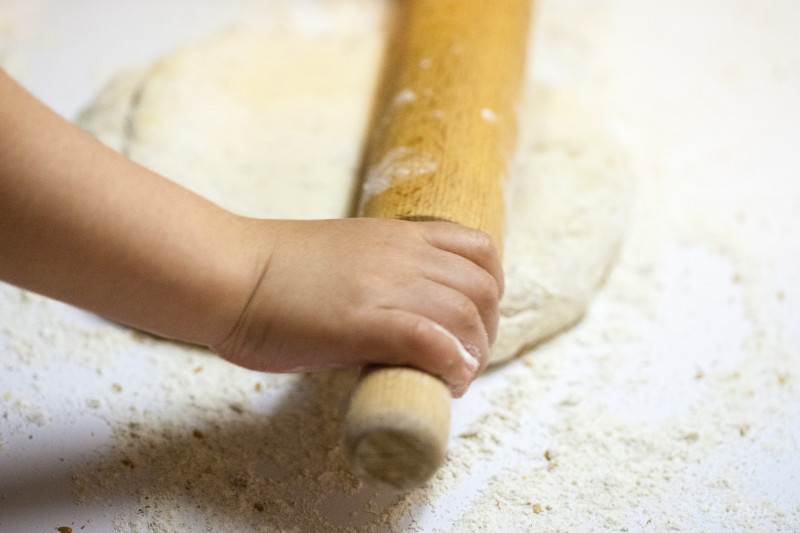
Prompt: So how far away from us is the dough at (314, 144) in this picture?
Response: 39.1 centimetres.

